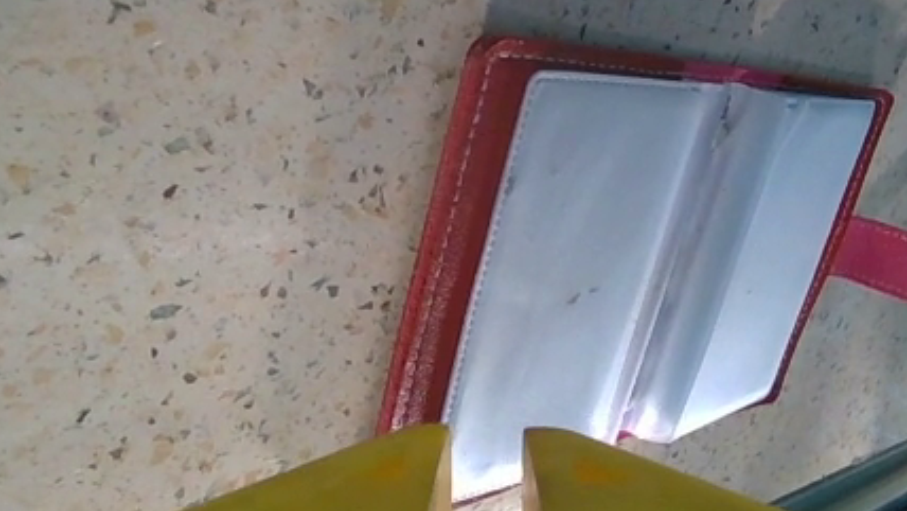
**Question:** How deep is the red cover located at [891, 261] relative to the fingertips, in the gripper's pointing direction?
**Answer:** 5.9 inches

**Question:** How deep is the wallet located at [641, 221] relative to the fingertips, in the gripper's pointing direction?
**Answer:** 3.4 inches

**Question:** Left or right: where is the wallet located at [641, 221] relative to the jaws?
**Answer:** right

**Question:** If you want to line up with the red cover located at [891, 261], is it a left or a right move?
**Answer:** right

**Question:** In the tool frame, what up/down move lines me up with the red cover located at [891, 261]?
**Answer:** down 2.8 inches

